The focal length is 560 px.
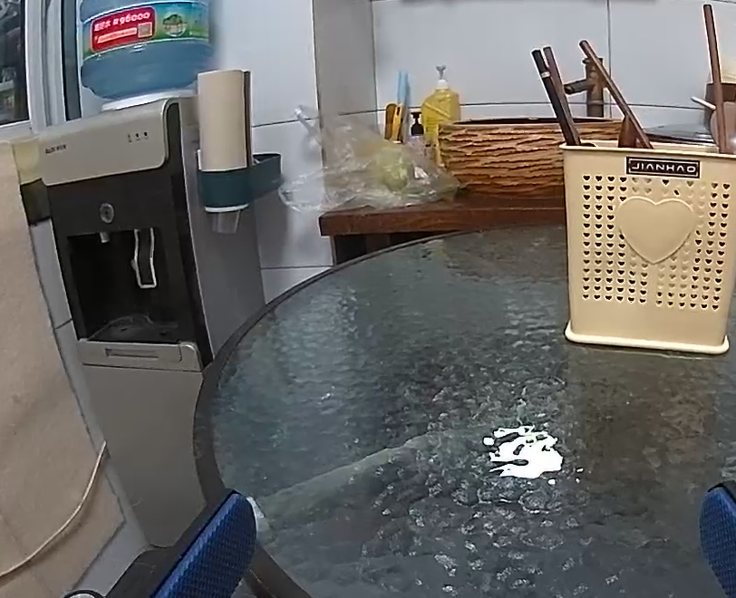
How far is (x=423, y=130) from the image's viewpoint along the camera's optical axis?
4.199ft

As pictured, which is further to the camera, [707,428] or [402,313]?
[402,313]

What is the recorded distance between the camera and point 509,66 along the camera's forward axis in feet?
4.154

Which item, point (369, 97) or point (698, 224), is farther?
point (369, 97)

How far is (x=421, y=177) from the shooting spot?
1033 mm

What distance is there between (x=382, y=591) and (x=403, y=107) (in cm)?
125.1

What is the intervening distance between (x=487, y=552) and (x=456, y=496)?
0.045 m

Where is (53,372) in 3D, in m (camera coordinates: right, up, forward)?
(-0.627, -0.131, 0.962)

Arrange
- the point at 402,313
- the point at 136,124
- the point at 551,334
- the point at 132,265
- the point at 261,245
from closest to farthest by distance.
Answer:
the point at 551,334, the point at 402,313, the point at 136,124, the point at 132,265, the point at 261,245

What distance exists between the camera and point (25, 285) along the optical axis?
2.976ft

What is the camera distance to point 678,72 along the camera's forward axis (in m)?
1.147

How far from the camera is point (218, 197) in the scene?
90.2 centimetres

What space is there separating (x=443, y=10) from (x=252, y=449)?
4.125ft

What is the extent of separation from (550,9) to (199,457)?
129.6cm

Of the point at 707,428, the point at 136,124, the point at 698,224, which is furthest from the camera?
the point at 136,124

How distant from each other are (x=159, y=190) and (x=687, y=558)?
2.850ft

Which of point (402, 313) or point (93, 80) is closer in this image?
point (402, 313)

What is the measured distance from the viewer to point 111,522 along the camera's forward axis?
42.14 inches

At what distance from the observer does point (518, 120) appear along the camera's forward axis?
3.886ft

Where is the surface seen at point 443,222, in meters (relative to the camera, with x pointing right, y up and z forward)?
(0.132, 0.136, 0.976)

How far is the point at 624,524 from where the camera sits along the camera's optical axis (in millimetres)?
231

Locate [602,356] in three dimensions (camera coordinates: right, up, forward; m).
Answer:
(0.176, -0.043, 0.394)

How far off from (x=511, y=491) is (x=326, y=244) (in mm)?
887
